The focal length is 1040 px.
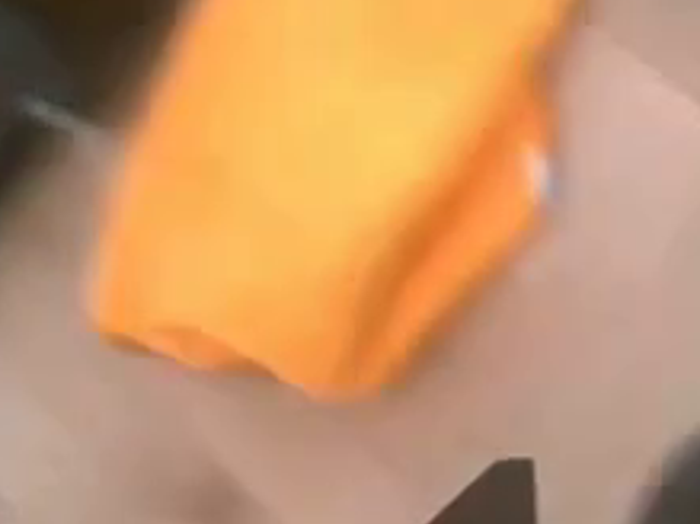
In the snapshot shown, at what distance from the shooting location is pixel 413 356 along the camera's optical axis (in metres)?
0.419

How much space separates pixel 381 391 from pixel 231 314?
0.229 ft

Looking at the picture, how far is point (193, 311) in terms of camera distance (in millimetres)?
403

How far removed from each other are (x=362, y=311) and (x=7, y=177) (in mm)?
236

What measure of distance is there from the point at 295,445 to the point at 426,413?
0.061 m

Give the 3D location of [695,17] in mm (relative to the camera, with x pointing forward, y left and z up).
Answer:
(394, -133, 95)

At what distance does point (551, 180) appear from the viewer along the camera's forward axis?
0.401m

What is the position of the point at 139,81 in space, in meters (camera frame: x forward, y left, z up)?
(0.526, 0.095, 0.083)

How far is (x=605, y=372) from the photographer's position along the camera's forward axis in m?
0.339

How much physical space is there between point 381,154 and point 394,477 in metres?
0.126

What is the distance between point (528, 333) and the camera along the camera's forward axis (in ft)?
1.299

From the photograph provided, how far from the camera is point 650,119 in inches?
15.43

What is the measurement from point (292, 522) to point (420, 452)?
0.064 meters

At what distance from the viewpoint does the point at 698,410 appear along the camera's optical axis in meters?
0.320

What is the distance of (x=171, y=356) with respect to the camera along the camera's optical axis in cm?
48.2

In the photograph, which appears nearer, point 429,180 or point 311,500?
point 429,180

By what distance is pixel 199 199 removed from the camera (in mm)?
448

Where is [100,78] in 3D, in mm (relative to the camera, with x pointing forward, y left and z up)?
(523, 111, 84)

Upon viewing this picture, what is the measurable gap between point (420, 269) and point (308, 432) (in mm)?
86
